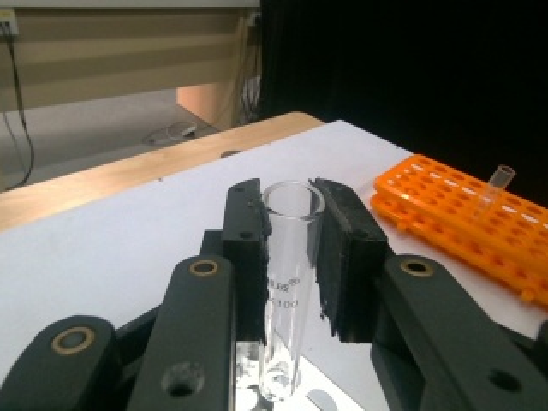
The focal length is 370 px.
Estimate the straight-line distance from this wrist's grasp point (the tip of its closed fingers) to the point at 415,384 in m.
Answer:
0.057

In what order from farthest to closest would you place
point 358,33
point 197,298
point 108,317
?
point 358,33, point 108,317, point 197,298

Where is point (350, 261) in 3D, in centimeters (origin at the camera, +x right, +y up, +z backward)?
(1.6, -1.2, -7.9)

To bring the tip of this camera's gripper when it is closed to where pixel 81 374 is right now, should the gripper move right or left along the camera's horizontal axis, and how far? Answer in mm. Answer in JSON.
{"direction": "left", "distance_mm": 30}

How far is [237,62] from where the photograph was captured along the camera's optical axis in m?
1.824

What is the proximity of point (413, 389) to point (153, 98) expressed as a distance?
8.333 feet

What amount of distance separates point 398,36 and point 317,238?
1.280 metres

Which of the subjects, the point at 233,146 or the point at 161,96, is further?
the point at 161,96

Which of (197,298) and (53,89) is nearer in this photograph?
(197,298)

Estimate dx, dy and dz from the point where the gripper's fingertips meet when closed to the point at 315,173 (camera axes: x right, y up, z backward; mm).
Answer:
(57, 52, -428)

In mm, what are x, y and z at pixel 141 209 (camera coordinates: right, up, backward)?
(-152, -5, -414)

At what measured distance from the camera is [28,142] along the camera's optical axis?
1.509m

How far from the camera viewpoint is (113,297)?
1.025 ft

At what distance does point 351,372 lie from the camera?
0.963 feet

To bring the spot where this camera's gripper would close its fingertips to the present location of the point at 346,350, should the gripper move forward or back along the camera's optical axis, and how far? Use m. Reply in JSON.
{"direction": "forward", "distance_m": 0.197}

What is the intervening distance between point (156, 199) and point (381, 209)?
0.270 metres

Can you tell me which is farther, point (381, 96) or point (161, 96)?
point (161, 96)

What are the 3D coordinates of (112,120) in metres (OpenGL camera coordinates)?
(-0.911, 0.478, -2.019)

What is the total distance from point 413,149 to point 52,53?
1326mm

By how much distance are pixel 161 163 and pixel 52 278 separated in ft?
0.843

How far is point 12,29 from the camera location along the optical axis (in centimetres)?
116.5

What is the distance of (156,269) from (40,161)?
5.160 feet

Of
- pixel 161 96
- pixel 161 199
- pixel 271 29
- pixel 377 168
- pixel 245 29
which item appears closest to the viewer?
pixel 161 199

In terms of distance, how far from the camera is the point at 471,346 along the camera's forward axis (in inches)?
2.16

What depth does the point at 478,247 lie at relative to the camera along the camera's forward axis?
1.373ft

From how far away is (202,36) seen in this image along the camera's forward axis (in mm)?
1656

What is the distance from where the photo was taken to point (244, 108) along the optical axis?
1.906 meters
